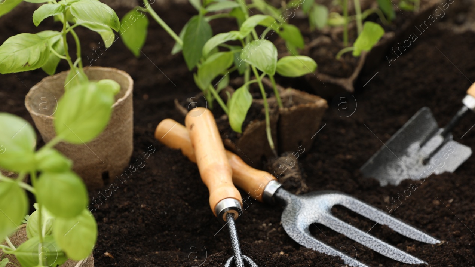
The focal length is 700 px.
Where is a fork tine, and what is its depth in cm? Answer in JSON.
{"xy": [386, 220], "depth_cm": 56.4}
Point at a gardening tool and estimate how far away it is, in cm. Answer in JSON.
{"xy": [306, 207], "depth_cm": 56.7}
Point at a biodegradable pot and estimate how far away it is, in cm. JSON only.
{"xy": [102, 146], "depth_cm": 56.9}
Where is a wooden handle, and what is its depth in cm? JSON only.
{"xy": [236, 163], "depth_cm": 59.0}
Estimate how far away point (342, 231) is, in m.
0.554
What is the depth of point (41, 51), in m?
0.508
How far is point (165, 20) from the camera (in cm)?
83.8
